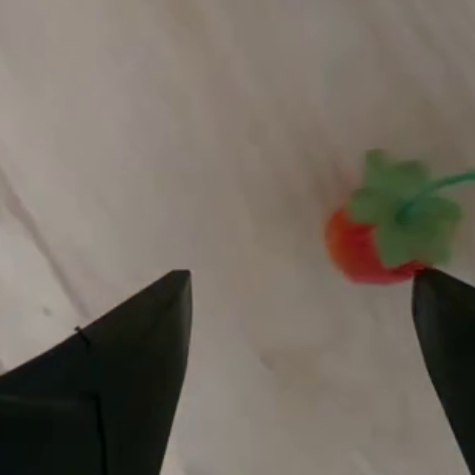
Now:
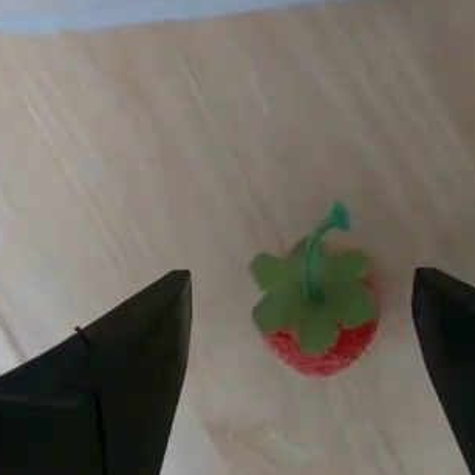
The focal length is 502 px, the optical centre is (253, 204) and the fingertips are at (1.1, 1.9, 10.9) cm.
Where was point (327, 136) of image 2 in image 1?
[382, 60]
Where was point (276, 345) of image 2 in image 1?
[338, 261]
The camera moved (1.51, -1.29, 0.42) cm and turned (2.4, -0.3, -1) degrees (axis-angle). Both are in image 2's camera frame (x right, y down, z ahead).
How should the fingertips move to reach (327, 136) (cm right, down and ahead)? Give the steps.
Same point in image 1: (382, 60)
Lens distortion: small
Without the rotation = (382, 60) rotated by (-2.4, 0.3, 1) degrees = (386, 85)
Disparity in x = 386 - 327 = 59 px
Pixels from centre = 386 - 253 = 133 px
Depth = (focal length * move right - pixels from centre * move ahead) / disparity = (502 * 1.51 - 133 * 0.42) / 59 = (758.02 - 55.86) / 59 = 702.16 / 59 = 11.9 cm
Right of the camera = (x - centre x) * depth / focal length = (327 - 253) * 11.9 / 502 = 1.8 cm
Down from the camera = (y - centre y) * depth / focal length = (136 - 204) * 11.9 / 502 = -1.6 cm
Offset = (right, down, depth) - fingertips = (1.8, -1.6, 11.9) - (1.1, 1.9, 10.9) = (0.7, -3.5, 1.0) cm
Between the fingers? no
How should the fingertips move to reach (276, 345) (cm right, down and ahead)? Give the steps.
Same point in image 1: (338, 261)
Lens distortion: small
Without the rotation = (338, 261) rotated by (-2.4, 0.3, 1) degrees = (340, 284)
Disparity in x = 340 - 276 = 64 px
Pixels from centre = 340 - 253 = 87 px
Depth = (focal length * move right - pixels from centre * move ahead) / disparity = (502 * 1.51 - 87 * 0.42) / 64 = (758.02 - 36.54) / 64 = 721.48 / 64 = 11.3 cm
Right of the camera = (x - centre x) * depth / focal length = (276 - 253) * 11.3 / 502 = 0.5 cm
Down from the camera = (y - centre y) * depth / focal length = (345 - 204) * 11.3 / 502 = 3.2 cm
Offset = (right, down, depth) - fingertips = (0.5, 3.2, 11.3) - (1.1, 1.9, 10.9) = (-0.6, 1.3, 0.4) cm
Between the fingers? maybe
